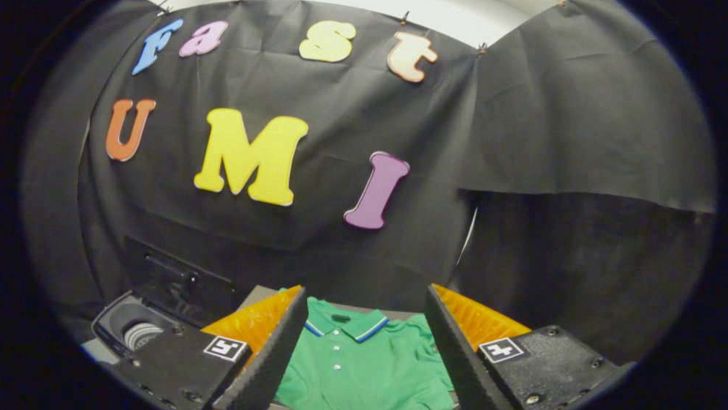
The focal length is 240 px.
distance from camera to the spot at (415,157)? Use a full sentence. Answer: The scene depth at the spot at (415,157) is 0.783 m.
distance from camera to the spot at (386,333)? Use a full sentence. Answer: The scene depth at the spot at (386,333) is 0.356 m.
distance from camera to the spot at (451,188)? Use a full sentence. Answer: The scene depth at the spot at (451,188) is 0.789 m.
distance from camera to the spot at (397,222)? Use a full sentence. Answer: The scene depth at the spot at (397,222) is 0.805 m.
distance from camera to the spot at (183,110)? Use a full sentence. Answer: The scene depth at the spot at (183,110) is 0.621 m.
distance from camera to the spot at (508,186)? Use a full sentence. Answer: The scene depth at the spot at (508,186) is 0.543 m.
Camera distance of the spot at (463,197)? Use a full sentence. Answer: In camera coordinates, the spot at (463,197) has a depth of 0.793 m.
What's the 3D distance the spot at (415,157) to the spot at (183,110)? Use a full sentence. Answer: The spot at (415,157) and the spot at (183,110) are 0.912 m apart.
